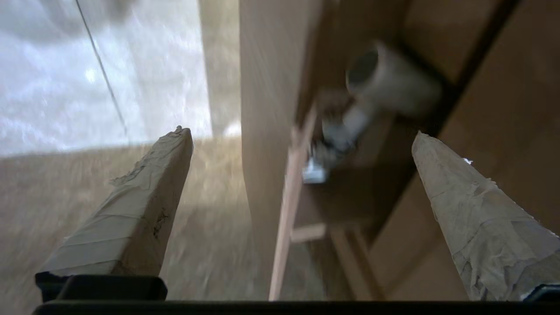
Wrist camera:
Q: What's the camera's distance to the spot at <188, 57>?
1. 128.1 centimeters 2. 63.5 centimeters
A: 2
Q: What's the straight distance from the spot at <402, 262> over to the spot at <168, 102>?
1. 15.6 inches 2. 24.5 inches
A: 2
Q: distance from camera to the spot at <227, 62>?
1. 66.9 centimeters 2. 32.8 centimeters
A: 1
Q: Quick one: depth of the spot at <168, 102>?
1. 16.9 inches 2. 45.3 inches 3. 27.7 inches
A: 3
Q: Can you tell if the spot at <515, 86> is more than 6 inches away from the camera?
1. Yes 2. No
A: 1
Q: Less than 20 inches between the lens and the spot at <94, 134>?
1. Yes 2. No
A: 2
